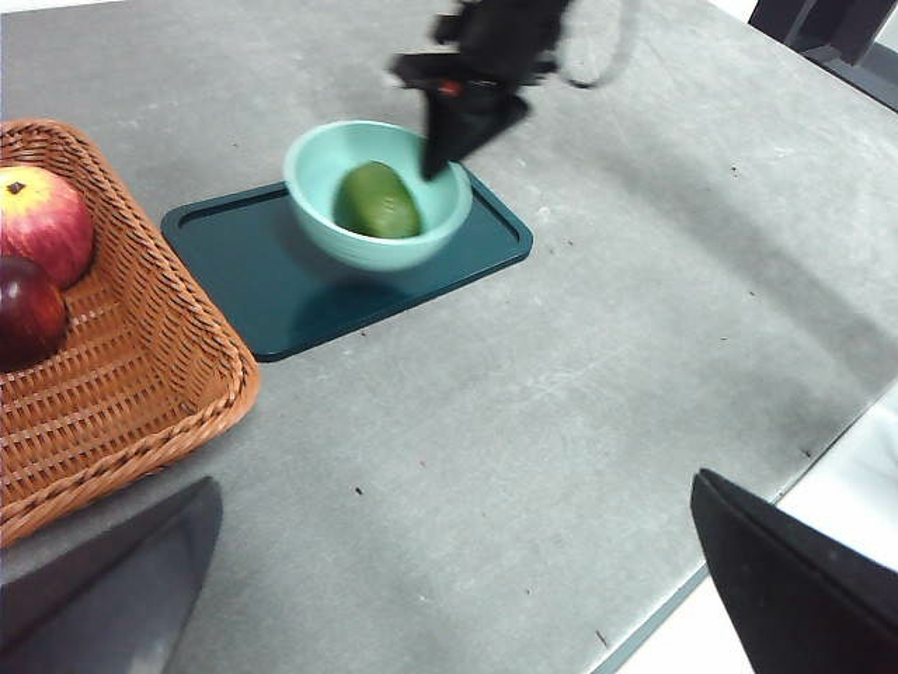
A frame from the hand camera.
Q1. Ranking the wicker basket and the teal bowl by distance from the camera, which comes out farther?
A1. the teal bowl

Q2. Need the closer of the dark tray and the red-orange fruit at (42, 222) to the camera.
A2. the red-orange fruit

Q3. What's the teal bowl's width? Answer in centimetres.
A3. ~12.7 cm

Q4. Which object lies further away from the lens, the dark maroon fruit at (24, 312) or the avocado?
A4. the avocado

